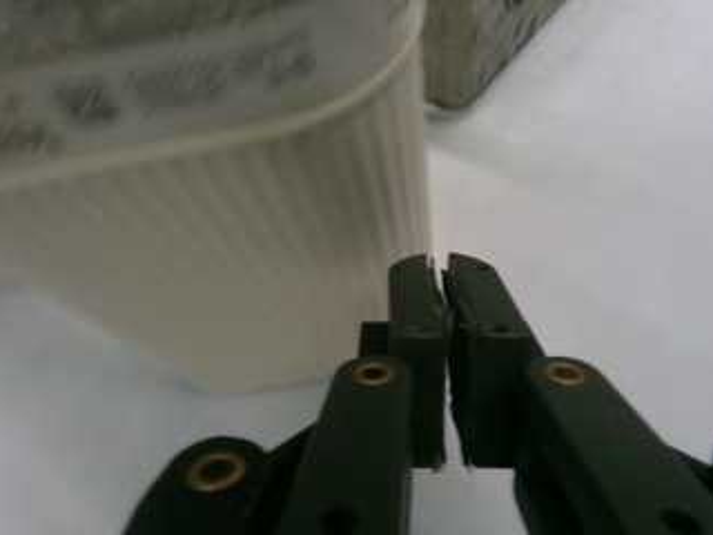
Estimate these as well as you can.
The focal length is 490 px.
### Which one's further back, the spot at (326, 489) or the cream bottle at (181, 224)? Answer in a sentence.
Depth comparison of the spot at (326, 489) and the cream bottle at (181, 224): the farther is the cream bottle at (181, 224).

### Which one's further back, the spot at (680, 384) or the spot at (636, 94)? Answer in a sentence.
Depth comparison of the spot at (680, 384) and the spot at (636, 94): the farther is the spot at (636, 94).

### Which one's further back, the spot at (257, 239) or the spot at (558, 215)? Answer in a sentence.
Depth comparison of the spot at (257, 239) and the spot at (558, 215): the farther is the spot at (558, 215).

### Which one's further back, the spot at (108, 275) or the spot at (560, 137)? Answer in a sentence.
Depth comparison of the spot at (108, 275) and the spot at (560, 137): the farther is the spot at (560, 137).

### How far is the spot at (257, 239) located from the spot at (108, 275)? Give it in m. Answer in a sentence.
The 3D distance between the spot at (257, 239) and the spot at (108, 275) comes to 0.03 m.

